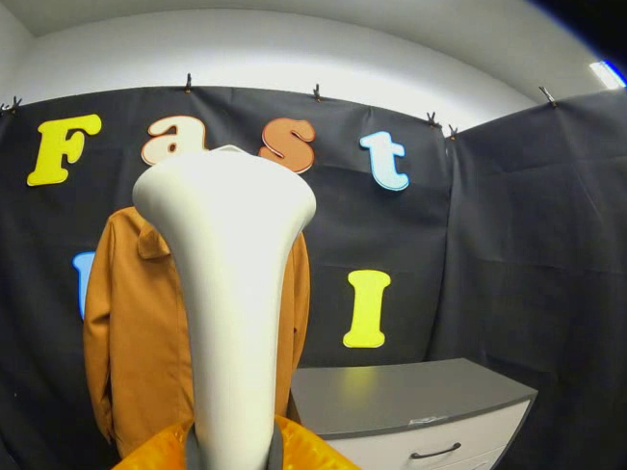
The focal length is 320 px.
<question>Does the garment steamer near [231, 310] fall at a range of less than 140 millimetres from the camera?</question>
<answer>Yes</answer>
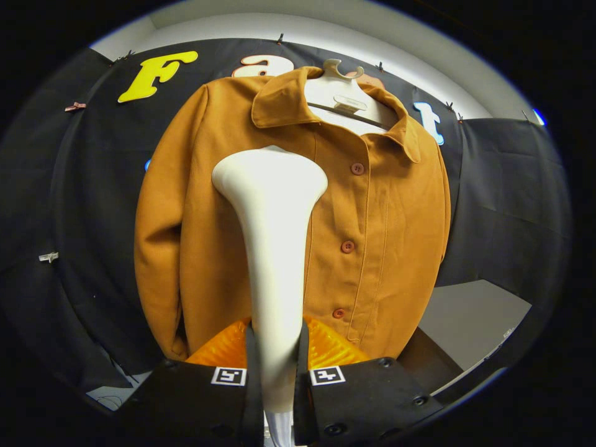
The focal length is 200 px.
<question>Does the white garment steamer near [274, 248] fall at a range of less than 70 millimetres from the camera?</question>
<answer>No</answer>
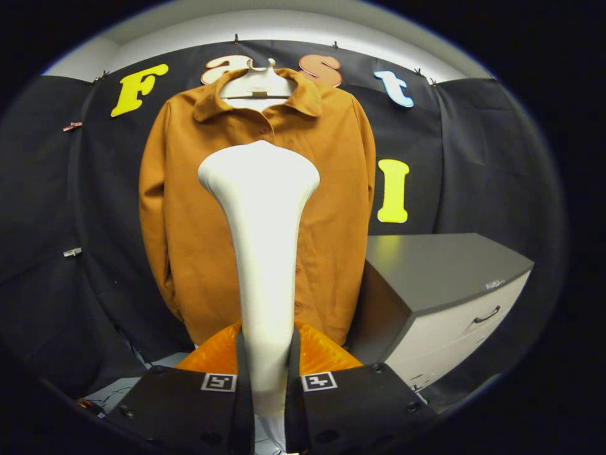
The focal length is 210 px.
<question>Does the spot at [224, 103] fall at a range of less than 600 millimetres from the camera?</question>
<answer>Yes</answer>
